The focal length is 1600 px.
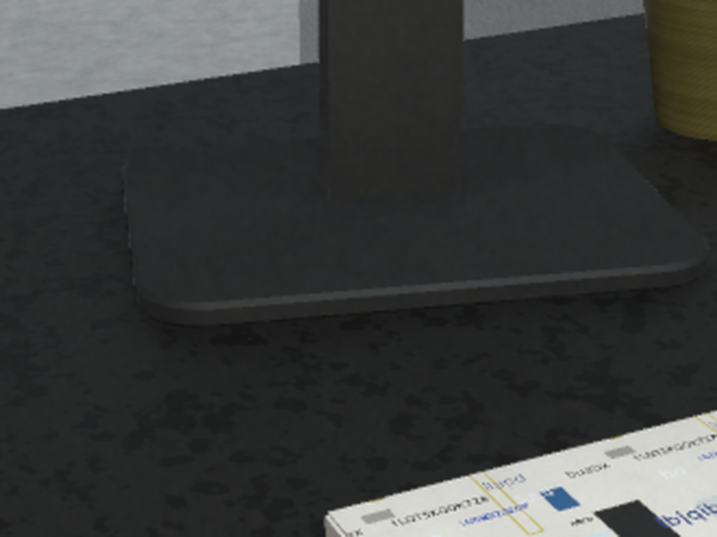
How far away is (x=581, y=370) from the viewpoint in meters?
0.538

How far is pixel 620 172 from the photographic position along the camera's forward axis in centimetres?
68.2

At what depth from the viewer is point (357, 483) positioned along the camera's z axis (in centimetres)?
47.4

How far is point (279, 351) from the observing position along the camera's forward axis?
1.814 ft
